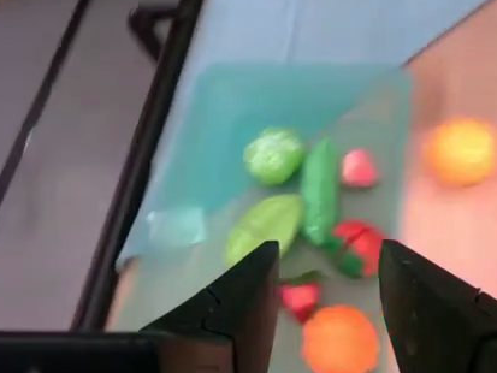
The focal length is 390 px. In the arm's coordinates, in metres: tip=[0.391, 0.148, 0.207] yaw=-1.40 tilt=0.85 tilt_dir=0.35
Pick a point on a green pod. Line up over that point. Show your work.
Green pod: pixel (320, 184)
Spot straight below the gripper: (366, 337)
Offset right in the image ≈ -0.027 m
Offset up in the image ≈ 0.120 m
Image right, in the arm's axes = (cos(yaw), sin(yaw)) = (cos(-1.40), sin(-1.40)) = (0.170, -0.985)
Image up, in the arm's axes = (-sin(yaw), cos(yaw)) = (0.985, 0.170)
Move = offset right × image right + offset up × image up = -0.027 × (0.170, -0.985) + 0.120 × (0.985, 0.170) = (0.114, 0.047) m
Target = tip + move = (0.391, 0.148) + (0.114, 0.047) = (0.505, 0.195) m
Distance to move = √(0.114² + 0.047²) = 0.123 m
Lined up to begin with (within 0.02 m)? 0.123 ≥ 0.02, so no
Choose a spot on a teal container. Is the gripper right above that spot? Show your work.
Teal container: pixel (344, 102)
Spot straight below the gripper: (366, 337)
Offset right in the image ≈ -0.003 m
Offset up in the image ≈ 0.208 m
Image right, in the arm's axes = (cos(yaw), sin(yaw)) = (cos(-1.40), sin(-1.40)) = (0.170, -0.985)
Image up, in the arm's axes = (-sin(yaw), cos(yaw)) = (0.985, 0.170)
Move = offset right × image right + offset up × image up = -0.003 × (0.170, -0.985) + 0.208 × (0.985, 0.170) = (0.204, 0.038) m
Target = tip + move = (0.391, 0.148) + (0.204, 0.038) = (0.595, 0.186) m
Distance to move = √(0.204² + 0.038²) = 0.208 m
Lined up (within 0.02 m)? 0.208 ≥ 0.02, so no
